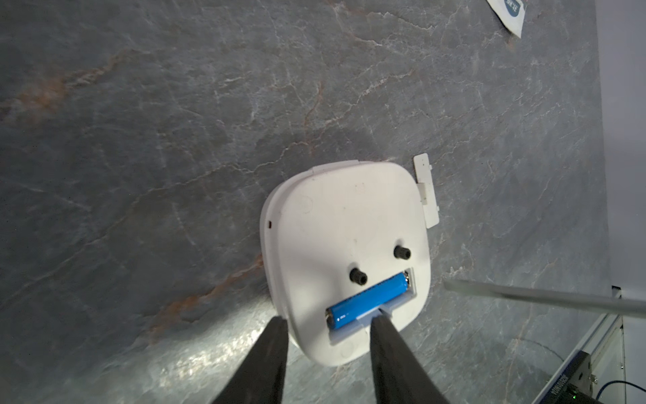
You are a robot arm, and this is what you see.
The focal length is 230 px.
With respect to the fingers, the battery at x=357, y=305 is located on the right.
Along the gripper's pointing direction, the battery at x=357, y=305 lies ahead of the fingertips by 0.6 inches.
